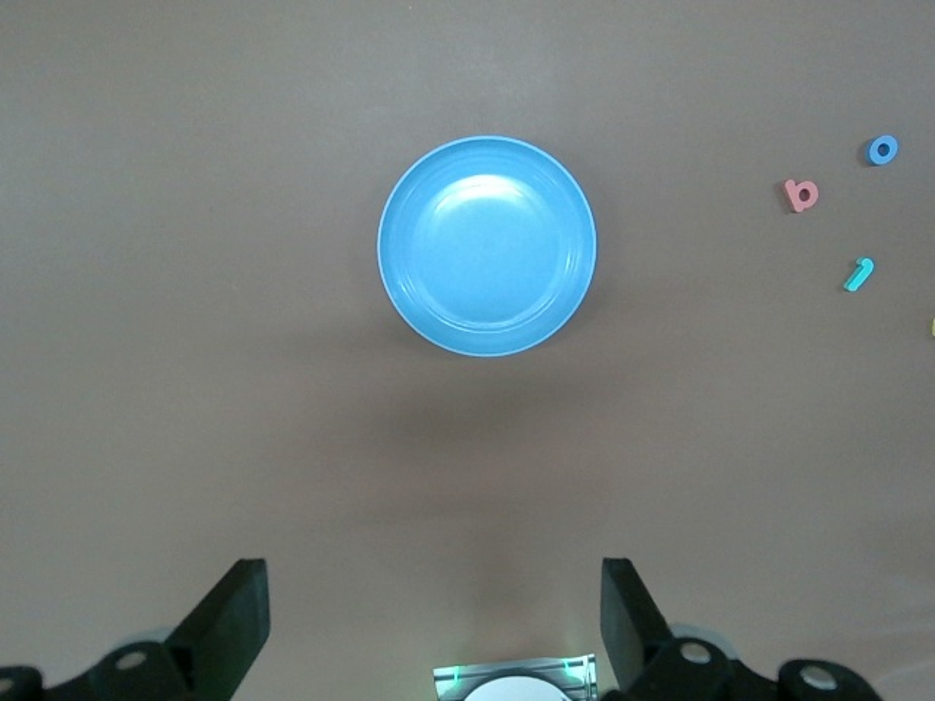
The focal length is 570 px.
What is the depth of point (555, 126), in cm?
50.3
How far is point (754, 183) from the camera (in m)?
0.518
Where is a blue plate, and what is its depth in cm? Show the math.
Pixel: (488, 237)
Edge pixels: (486, 136), (486, 355)
Size in pixels = 355 - 136 = 219 px
Real size ~ 19.7 cm
Depth = focal length * real size / size in pixels = 570 * 19.7 / 219 = 51.3 cm
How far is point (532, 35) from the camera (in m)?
0.482
